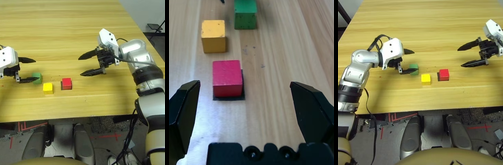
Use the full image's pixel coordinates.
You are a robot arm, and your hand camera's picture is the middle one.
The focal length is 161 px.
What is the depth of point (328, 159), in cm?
5.7
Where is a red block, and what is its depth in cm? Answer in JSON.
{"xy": [227, 77], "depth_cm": 21.9}
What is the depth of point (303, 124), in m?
0.11
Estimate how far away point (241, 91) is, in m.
0.25
